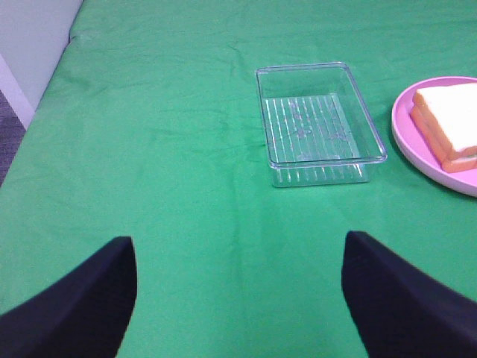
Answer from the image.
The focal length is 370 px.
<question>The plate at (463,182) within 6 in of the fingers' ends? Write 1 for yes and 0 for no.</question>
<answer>0</answer>
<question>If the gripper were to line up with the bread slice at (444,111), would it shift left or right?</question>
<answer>Right.</answer>
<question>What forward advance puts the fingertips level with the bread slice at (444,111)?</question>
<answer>13.7 in.</answer>
